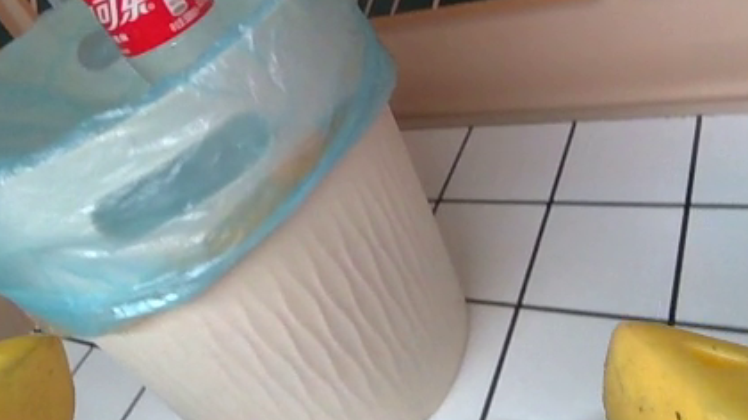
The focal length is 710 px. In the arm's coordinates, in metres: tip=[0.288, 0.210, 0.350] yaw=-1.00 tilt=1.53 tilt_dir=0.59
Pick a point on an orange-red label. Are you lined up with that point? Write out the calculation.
Orange-red label: pixel (146, 4)
Where the gripper would land if it went straight down: below the picture
Gap right in the picture ≈ -0.105 m
Gap up in the picture ≈ 0.280 m
Picture right, in the arm's axes = (cos(yaw), sin(yaw)) = (cos(-1.00), sin(-1.00)) = (0.540, -0.841)
Picture up, in the arm's axes = (-sin(yaw), cos(yaw)) = (0.841, 0.540)
Move = gap right × picture right + gap up × picture up = -0.105 × (0.540, -0.841) + 0.280 × (0.841, 0.540) = (0.179, 0.240) m
Goal = tip + move = (0.288, 0.210) + (0.179, 0.240) = (0.467, 0.450) m
Distance to move = √(0.179² + 0.240²) = 0.299 m
Lined up (within 0.02 m)? 0.299 ≥ 0.02, so no
